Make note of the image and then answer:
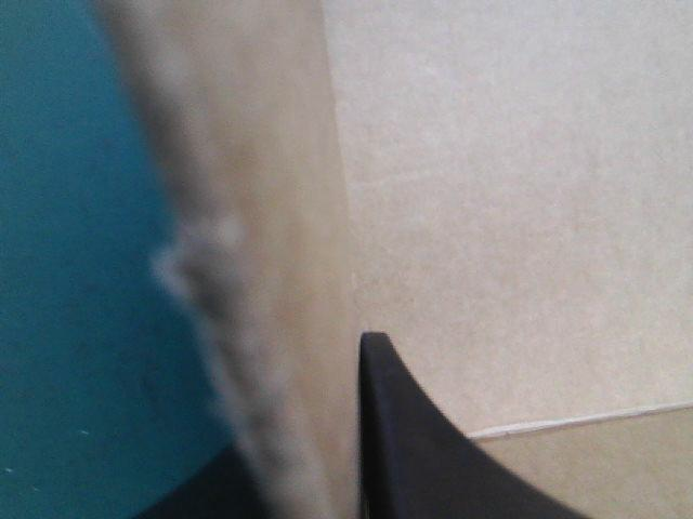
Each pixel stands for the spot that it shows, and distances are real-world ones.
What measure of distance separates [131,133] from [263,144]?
0.126 ft

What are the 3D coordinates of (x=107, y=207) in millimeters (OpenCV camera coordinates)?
(-70, -8, 161)

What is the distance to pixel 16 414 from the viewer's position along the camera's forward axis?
17.7cm

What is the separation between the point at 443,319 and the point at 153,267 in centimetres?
9.2

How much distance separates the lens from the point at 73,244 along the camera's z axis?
163mm

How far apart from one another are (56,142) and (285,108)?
67mm

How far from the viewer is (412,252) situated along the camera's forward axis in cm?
16.4

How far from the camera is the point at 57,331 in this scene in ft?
0.56

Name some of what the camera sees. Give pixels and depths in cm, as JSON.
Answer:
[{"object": "box", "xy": [277, 194], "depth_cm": 15.9}]

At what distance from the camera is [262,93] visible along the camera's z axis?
0.15 meters

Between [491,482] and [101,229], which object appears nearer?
[491,482]

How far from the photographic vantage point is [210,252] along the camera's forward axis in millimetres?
163

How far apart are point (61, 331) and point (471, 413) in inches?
5.29

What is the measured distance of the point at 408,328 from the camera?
0.17 metres

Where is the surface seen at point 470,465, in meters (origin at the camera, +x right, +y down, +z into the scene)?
(0.016, 0.030, 0.069)

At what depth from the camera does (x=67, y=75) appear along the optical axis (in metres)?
0.15

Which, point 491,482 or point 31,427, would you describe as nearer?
point 491,482
